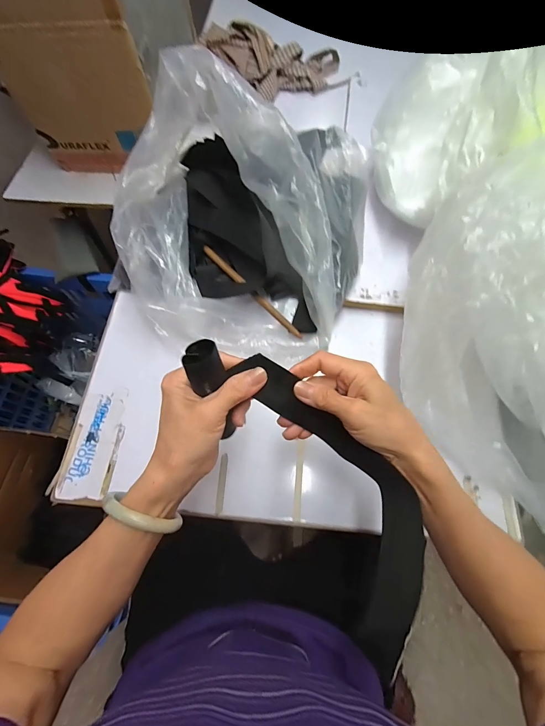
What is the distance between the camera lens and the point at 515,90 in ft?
0.996

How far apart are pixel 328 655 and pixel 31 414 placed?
1.195 m

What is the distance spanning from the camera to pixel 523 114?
0.308 meters

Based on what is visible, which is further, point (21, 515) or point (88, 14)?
point (21, 515)

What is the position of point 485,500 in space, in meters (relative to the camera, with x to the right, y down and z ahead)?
(0.273, 0.177, 0.413)

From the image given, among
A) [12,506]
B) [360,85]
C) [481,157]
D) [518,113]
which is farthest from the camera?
[12,506]

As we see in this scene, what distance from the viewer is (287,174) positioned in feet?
1.515

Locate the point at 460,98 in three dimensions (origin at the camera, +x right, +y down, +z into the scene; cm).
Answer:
(24.8, -35.1, 42.6)

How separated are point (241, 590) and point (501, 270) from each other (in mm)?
572

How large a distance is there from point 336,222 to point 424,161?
0.143 meters

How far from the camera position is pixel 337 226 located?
0.482 meters

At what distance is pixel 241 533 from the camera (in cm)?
54.9

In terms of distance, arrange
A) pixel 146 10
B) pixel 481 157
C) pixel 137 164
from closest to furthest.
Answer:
pixel 481 157
pixel 137 164
pixel 146 10

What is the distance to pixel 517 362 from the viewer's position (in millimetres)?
330

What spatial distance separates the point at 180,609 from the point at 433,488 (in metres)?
0.443

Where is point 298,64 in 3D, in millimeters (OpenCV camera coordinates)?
(60, -684, 737)

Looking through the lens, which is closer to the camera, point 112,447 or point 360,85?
point 112,447

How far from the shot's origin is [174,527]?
0.904ft

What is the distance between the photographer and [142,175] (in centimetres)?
46.4

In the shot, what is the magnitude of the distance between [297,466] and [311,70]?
0.902m

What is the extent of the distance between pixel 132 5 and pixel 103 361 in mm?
622

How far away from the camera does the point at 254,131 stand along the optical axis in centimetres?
43.6

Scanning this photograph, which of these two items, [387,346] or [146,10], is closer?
[387,346]
